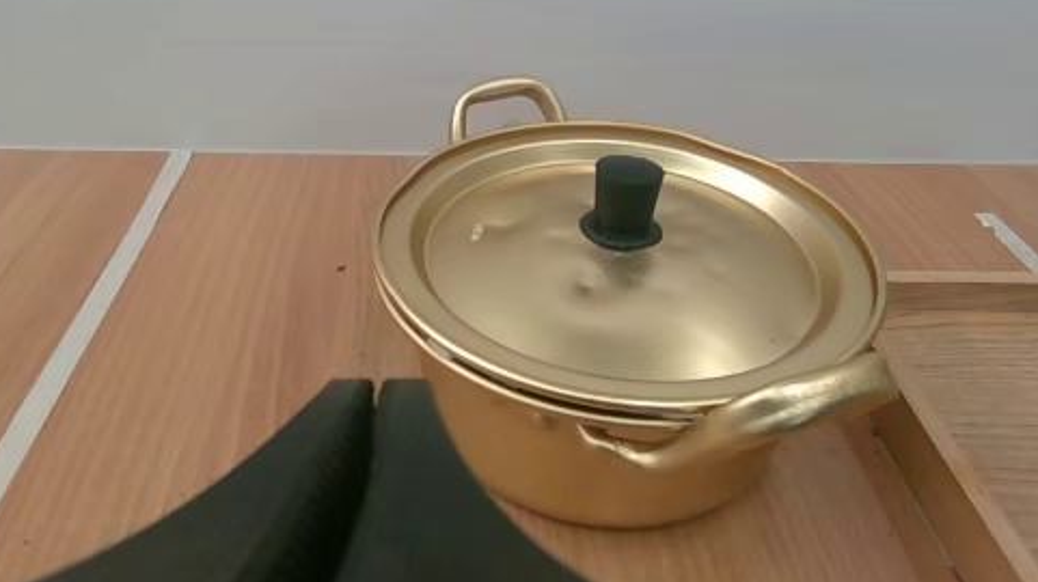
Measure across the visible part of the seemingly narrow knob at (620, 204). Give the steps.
Physical size ≈ 3.2 cm
Edges: (619, 251), (623, 156)
Size in the image = √((623 − 619)² + (251 − 156)²) = 95 px
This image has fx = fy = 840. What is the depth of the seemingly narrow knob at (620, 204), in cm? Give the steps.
Distance from the camera = focal length × physical size ÷ size in the image = 840 × 3.2 ÷ 95 = 28.3 cm
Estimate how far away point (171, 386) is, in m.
0.322
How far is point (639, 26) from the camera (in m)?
0.458
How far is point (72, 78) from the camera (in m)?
0.467
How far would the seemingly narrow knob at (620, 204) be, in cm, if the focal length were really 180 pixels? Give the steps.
Distance from the camera = focal length × physical size ÷ size in the image = 180 × 3.2 ÷ 95 = 6.1 cm
